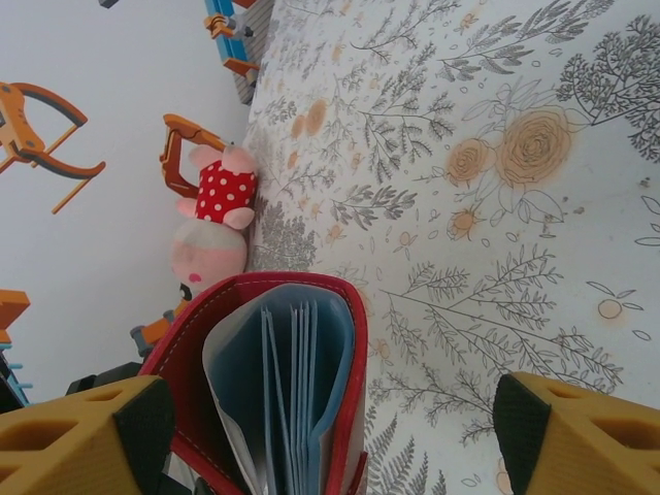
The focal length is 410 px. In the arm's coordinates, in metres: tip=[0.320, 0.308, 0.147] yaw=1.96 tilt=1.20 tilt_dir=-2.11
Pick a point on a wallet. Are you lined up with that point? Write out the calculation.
Wallet: at (262, 360)
Where the gripper would land if lowered straight down: (352, 395)
Error right in the picture ~ -0.027 m
Error up in the picture ~ 0.010 m
Picture right, in the arm's axes = (cos(yaw), sin(yaw)) = (cos(1.96), sin(1.96)) = (-0.379, 0.925)
Picture up, in the arm's axes = (-sin(yaw), cos(yaw)) = (-0.925, -0.379)
Move = error right * picture right + error up * picture up = -0.027 * (-0.379, 0.925) + 0.010 * (-0.925, -0.379) = (0.001, -0.029) m
New position = tip + move = (0.320, 0.308) + (0.001, -0.029) = (0.321, 0.279) m
Length of the move = sqrt(0.001**2 + (-0.029)**2) = 0.029 m
Lined up (within 0.02 m)? 0.029 >= 0.02, so no
